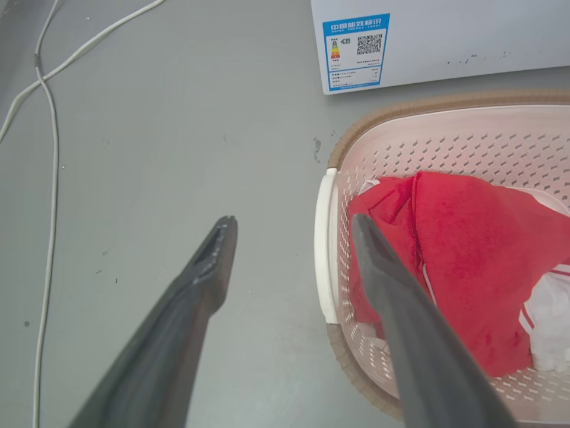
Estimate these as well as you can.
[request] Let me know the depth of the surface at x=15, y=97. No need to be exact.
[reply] I'd say 65 cm.
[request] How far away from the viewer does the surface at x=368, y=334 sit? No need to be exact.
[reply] The depth is 30 cm.
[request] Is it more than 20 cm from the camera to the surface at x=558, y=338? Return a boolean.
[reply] True
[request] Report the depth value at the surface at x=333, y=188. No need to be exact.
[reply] Its depth is about 24 cm.
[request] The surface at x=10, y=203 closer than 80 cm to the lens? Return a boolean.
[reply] True
